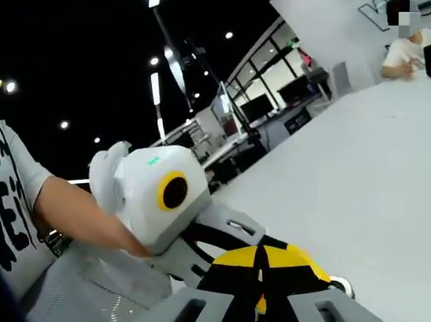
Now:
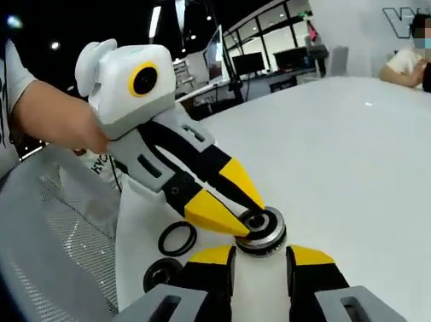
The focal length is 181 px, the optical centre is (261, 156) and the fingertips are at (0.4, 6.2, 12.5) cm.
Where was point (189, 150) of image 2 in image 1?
[239, 244]
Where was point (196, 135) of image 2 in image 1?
[244, 227]
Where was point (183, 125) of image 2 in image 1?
[228, 220]
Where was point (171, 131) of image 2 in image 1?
[216, 230]
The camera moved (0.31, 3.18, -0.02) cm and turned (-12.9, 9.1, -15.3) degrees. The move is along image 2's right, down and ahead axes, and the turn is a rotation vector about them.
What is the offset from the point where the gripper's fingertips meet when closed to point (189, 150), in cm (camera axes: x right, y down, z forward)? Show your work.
Match in image 1: (239, 244)
Lens distortion: too large to triangulate
Depth by eye: about 14.7 cm
Right of the camera: about -6.1 cm
Down from the camera: about -0.6 cm
Offset = (right, down, depth) - fingertips = (-6.1, -0.6, 14.7) - (0.4, 6.2, 12.5) = (-6.5, -6.8, 2.2) cm
If I closed now, would that point be between the fingertips? no
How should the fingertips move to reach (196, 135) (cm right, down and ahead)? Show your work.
Match in image 1: (244, 227)
Lens distortion: too large to triangulate
Depth by eye: about 15.3 cm
Right of the camera: about -5.7 cm
Down from the camera: about -2.0 cm
Offset = (right, down, depth) - fingertips = (-5.7, -2.0, 15.3) - (0.4, 6.2, 12.5) = (-6.1, -8.2, 2.8) cm
If I closed now, would that point be between the fingertips? no
